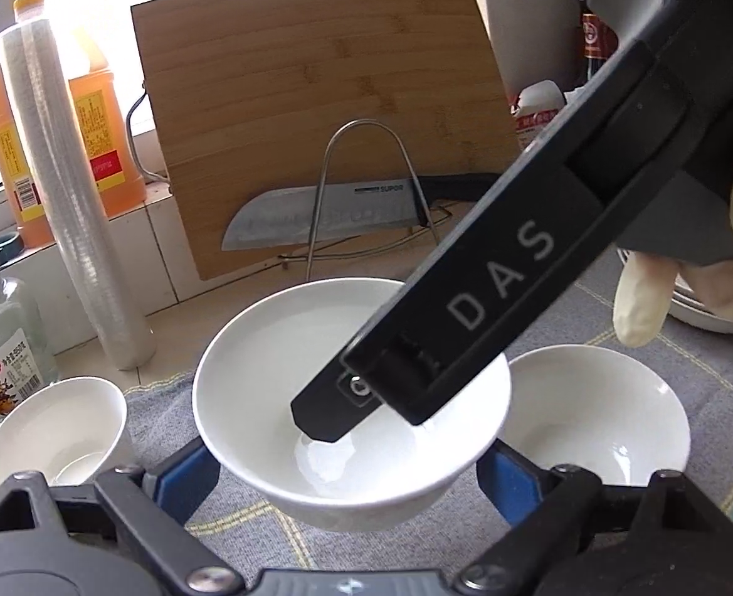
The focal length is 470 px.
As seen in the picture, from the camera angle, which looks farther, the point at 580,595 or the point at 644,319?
the point at 644,319

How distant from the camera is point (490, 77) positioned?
0.439 meters

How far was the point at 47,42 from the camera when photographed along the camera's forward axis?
0.232 meters

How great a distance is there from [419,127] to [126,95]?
0.976ft

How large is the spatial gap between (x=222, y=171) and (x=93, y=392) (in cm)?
19.2

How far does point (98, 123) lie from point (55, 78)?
9.6 cm

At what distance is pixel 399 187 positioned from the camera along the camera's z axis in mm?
396

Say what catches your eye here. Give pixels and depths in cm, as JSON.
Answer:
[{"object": "bamboo cutting board", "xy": [323, 110], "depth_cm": 37.3}, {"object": "large white ceramic bowl", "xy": [323, 469], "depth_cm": 16.0}]

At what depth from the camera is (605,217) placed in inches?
2.54

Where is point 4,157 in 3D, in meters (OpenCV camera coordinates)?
(-0.319, -0.133, 0.310)

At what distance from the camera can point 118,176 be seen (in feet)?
1.216

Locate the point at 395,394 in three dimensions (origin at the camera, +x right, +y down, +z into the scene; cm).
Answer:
(0.5, 1.5, 7.3)

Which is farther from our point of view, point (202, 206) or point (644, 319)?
point (202, 206)

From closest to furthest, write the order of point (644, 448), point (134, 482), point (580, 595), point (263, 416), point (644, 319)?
point (580, 595) < point (134, 482) < point (644, 319) < point (263, 416) < point (644, 448)

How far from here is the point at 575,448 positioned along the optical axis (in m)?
0.236

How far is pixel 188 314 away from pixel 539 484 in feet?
1.251

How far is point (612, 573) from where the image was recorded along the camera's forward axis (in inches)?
2.10

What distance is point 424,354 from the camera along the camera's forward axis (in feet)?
0.233
